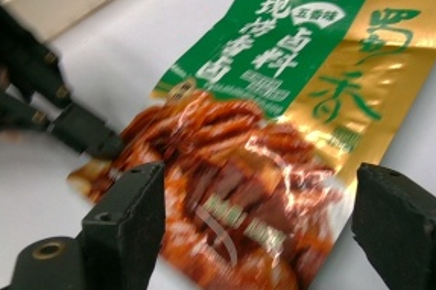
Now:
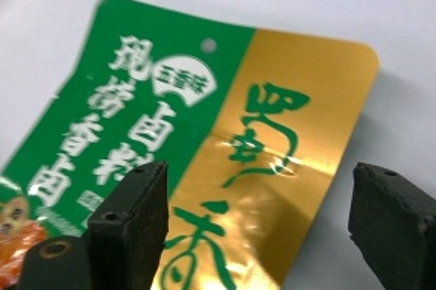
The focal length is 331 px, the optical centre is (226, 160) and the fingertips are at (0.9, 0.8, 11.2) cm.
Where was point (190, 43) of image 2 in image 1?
out of view
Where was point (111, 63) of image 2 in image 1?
[257, 10]
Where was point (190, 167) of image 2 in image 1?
[329, 57]
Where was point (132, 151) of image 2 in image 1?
[281, 51]
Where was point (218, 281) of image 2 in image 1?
[358, 110]
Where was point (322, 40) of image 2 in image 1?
out of view
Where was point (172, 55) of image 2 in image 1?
[308, 2]
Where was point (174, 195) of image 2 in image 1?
[318, 71]
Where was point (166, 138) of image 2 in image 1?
[307, 44]
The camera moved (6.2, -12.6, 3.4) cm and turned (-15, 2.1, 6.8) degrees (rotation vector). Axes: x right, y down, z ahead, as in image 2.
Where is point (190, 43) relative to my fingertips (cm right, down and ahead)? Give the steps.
Same point in image 1: out of view, so can't triangulate
Depth by eye ≈ 16.7 cm
Right of the camera = (x - centre x) * depth / focal length = (190 - 226) * 16.7 / 331 = -1.8 cm
Down from the camera = (y - centre y) * depth / focal length = (43 - 160) * 16.7 / 331 = -5.9 cm
From the fingertips = (right, down, depth) - fingertips = (-1.8, -5.9, 16.7) - (0.9, 0.8, 11.2) = (-2.7, -6.7, 5.5) cm
Between the fingers? no
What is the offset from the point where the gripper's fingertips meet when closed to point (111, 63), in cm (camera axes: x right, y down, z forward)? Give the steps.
Same point in image 1: (257, 10)
Lens distortion: small
Corrected for the turn = (257, 10) rotated by (15, -2.1, -6.8) degrees = (222, -114)
Disparity in y = -114 - 63 = -177 px
Pixels from centre = -114 - 160 = -274 px
Depth = (focal length * move down - pixels from centre * move ahead) / disparity = (331 * (-12.6) - (-274) * 3.4) / (-177) = (-4170.6 - (-931.6)) / (-177) = -3239 / (-177) = 18.3 cm
Right of the camera = (x - centre x) * depth / focal length = (111 - 226) * 18.3 / 331 = -6.4 cm
Down from the camera = (y - centre y) * depth / focal length = (63 - 160) * 18.3 / 331 = -5.4 cm
From the fingertips = (right, down, depth) - fingertips = (-6.4, -5.4, 18.3) - (0.9, 0.8, 11.2) = (-7.3, -6.2, 7.1) cm
Between the fingers? no
